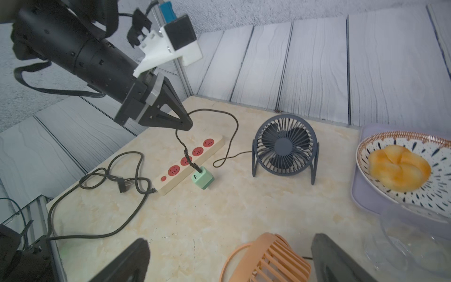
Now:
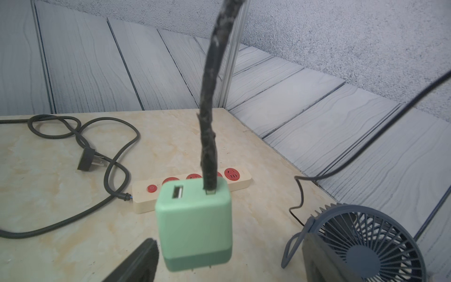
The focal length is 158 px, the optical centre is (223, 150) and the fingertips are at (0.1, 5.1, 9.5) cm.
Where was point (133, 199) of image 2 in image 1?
[156, 189]
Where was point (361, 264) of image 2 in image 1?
[282, 149]
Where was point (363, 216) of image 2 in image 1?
[280, 120]
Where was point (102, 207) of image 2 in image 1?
[144, 202]
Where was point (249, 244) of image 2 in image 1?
[232, 176]
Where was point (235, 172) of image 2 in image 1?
[210, 140]
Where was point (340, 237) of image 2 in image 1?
[270, 139]
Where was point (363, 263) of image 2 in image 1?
[283, 148]
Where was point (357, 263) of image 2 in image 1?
[280, 149]
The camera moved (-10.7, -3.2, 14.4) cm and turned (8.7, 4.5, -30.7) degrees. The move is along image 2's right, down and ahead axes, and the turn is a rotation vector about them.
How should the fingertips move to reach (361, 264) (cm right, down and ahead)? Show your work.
In image 1: (282, 149)
Lens distortion: small
With the camera's turn undone = (282, 149) rotated by (-8.7, -4.5, 30.7) degrees = (256, 199)
Parallax in x = 256 - 361 = -105 px
Pixels from centre = 256 - 223 = 33 px
Depth = (focal length * move right - pixels from centre * move ahead) / parallax = (158 * (-10.7) - 33 * 14.4) / (-105) = (-1690.6 - 475.2) / (-105) = -2165.8 / (-105) = 20.6 cm
Right of the camera ≈ 18.1 cm
Down from the camera ≈ 13.9 cm
From the fingertips = (right, down, depth) - fingertips = (18.1, 13.9, 20.6) - (0.1, 5.1, 9.5) = (18.0, 8.8, 11.1) cm
Would the fingertips close on that exact spot? no
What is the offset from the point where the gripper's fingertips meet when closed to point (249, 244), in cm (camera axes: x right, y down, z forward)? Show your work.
In image 1: (232, 176)
Lens distortion: small
With the camera's turn undone = (232, 176) rotated by (-8.7, -4.5, 30.7) degrees = (199, 198)
Parallax in x = 199 - 249 = -50 px
Pixels from centre = 199 - 223 = -24 px
Depth = (focal length * move right - pixels from centre * move ahead) / parallax = (158 * (-10.7) - (-24) * 14.4) / (-50) = (-1690.6 - (-345.6)) / (-50) = -1345 / (-50) = 26.9 cm
Right of the camera ≈ 4.4 cm
Down from the camera ≈ 14.9 cm
From the fingertips = (right, down, depth) - fingertips = (4.4, 14.9, 26.9) - (0.1, 5.1, 9.5) = (4.3, 9.8, 17.4) cm
Would the fingertips close on that exact spot? no
